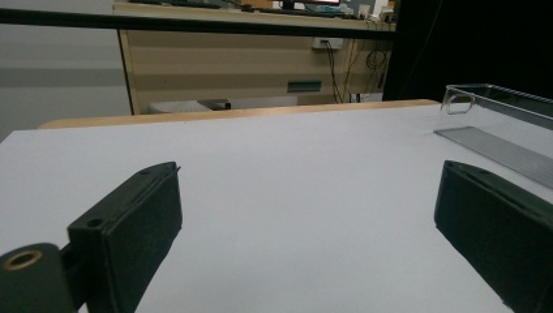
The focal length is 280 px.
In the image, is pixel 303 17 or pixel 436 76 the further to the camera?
pixel 303 17

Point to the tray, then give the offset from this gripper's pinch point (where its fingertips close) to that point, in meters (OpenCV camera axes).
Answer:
(496, 111), offset (0.266, -0.064, 0.240)

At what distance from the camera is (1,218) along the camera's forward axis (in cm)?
21.5

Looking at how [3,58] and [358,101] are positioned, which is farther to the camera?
[358,101]

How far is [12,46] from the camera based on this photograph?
3.554ft

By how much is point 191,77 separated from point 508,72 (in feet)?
4.49

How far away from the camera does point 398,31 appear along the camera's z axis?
53.70 inches

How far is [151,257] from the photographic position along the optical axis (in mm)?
75

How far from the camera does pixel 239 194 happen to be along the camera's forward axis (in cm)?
26.4

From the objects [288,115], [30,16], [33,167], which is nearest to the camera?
[33,167]

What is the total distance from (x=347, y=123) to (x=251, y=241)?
0.30 metres

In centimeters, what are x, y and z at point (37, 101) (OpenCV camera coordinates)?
(-101.7, -23.5, 118.8)

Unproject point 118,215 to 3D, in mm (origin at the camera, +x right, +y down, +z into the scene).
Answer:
(-35, 13, 62)

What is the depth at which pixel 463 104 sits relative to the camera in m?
0.39

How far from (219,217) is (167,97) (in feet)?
4.32

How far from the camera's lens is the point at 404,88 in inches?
58.33

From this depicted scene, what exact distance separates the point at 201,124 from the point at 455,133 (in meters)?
0.37

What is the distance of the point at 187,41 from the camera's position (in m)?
1.31
